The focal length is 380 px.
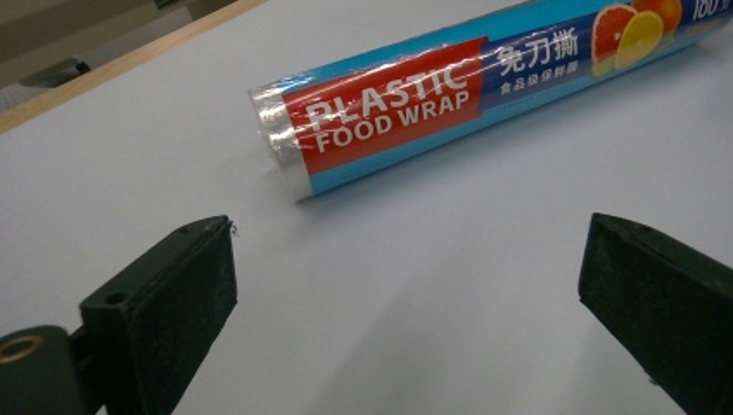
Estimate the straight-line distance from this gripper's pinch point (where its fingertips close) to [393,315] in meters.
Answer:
0.06

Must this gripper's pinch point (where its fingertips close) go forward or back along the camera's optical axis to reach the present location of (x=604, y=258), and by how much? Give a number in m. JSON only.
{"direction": "back", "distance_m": 0.027}

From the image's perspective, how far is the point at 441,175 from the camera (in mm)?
207

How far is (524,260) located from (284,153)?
0.387 ft

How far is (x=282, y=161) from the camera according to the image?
0.17 m

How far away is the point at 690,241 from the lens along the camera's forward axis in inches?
6.43

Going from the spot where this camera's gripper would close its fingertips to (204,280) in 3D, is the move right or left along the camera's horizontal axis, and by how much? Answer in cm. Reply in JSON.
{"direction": "left", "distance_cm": 4.4}

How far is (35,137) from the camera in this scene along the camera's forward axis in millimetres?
282

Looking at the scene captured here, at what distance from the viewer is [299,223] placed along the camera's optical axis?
19.5 centimetres

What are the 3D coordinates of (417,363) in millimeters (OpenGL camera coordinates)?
(19, -59, -143)

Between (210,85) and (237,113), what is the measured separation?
0.06 metres

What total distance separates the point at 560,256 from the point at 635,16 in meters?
0.15

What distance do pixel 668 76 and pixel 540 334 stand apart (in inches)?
8.31

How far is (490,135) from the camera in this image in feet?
0.74

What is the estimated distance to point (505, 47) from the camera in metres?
0.19

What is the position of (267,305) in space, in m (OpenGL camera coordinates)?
(-0.044, -0.043, -0.166)

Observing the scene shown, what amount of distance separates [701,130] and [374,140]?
184mm

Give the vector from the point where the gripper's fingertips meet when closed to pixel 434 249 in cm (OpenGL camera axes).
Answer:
(2.2, -1.2, -6.2)

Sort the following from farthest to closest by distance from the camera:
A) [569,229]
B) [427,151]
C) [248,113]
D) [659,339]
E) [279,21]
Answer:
[279,21], [248,113], [427,151], [569,229], [659,339]

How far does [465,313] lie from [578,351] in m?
0.04

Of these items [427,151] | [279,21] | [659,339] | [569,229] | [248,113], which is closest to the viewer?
[659,339]

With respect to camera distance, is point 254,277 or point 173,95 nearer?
point 254,277

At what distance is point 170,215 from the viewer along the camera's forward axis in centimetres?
21.1

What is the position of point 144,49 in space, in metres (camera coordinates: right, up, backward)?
(-0.245, 0.175, -0.411)

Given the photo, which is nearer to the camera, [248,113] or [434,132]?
[434,132]

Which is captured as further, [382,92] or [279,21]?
[279,21]

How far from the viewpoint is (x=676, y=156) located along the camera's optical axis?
196 mm
